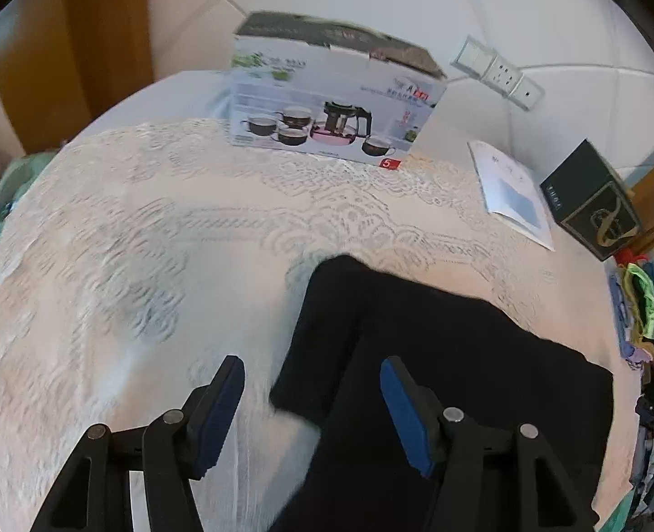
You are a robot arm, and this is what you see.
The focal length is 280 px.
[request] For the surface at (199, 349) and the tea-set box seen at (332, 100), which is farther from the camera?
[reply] The tea-set box seen at (332, 100).
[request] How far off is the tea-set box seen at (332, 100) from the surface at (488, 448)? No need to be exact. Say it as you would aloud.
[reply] Eleven inches.
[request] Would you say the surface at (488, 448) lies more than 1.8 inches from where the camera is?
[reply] Yep.
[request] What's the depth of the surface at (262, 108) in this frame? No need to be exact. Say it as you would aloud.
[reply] Nine inches.
